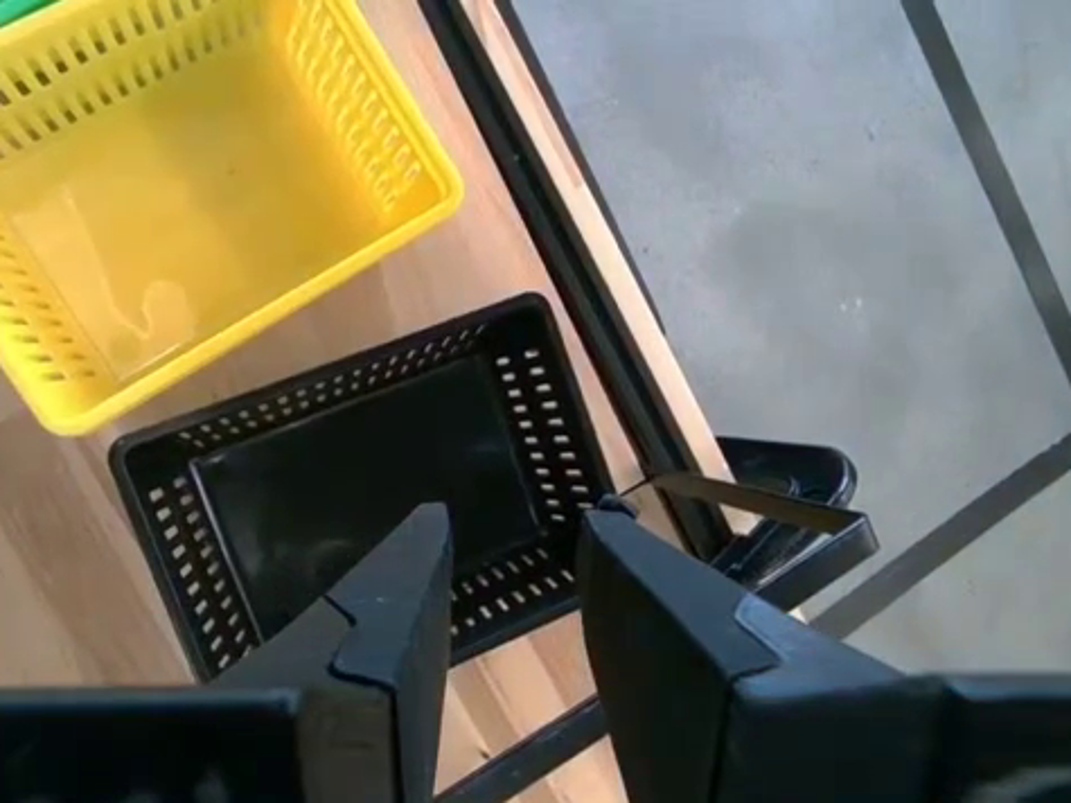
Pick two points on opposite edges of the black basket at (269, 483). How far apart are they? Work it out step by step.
Physical size ≈ 15.6 cm
Edges: (164, 594), (593, 442)
Size in pixels = sqrt((593 - 164)^2 + (594 - 442)^2) = 455 px
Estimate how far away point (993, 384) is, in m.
1.508
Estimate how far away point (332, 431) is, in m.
0.309
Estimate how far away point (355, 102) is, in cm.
27.3
